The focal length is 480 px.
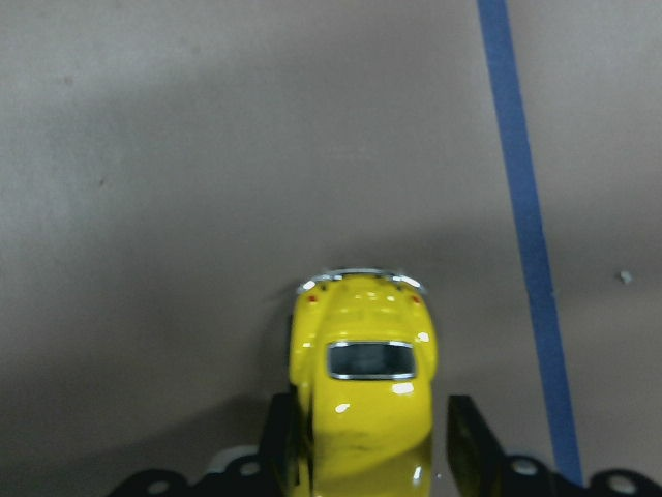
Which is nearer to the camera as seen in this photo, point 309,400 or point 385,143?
point 309,400

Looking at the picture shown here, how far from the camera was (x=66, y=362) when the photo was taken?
0.586 ft

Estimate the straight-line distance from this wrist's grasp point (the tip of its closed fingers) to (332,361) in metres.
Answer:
0.033

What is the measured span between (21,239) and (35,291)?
0.019 metres

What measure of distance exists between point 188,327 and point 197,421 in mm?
39

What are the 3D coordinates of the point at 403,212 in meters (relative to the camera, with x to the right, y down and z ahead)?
(0.027, -0.014, 0.182)

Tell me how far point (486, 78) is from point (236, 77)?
9.1cm

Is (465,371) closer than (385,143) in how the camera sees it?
No

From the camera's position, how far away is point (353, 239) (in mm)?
182

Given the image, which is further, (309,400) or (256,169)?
(256,169)

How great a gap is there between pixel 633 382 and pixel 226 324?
0.174m

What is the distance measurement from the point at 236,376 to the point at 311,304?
55mm

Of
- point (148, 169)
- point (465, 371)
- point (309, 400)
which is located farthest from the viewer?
point (465, 371)

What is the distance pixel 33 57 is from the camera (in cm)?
15.8

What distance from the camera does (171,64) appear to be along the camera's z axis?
0.538ft

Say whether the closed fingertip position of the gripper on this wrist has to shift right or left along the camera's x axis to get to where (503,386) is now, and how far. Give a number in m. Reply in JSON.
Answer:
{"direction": "right", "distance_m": 0.058}

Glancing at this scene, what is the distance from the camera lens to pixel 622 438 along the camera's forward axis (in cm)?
21.1

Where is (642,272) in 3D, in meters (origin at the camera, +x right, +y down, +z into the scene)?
(0.127, 0.009, 0.197)

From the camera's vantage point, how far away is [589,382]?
20.4 centimetres

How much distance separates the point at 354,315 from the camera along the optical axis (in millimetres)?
149

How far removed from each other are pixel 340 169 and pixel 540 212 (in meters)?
0.081

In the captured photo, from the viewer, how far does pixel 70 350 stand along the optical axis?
17.8 centimetres

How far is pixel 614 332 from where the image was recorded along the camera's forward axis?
7.90 inches

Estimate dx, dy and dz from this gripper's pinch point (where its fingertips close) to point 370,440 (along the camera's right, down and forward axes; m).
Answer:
(-0.003, -0.008, -0.035)

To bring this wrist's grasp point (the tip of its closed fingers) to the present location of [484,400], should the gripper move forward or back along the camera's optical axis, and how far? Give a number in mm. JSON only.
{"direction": "forward", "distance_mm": 40}

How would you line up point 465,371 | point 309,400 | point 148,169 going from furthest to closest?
point 465,371
point 148,169
point 309,400

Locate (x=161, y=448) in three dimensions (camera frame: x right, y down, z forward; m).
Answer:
(-0.068, 0.078, 0.189)
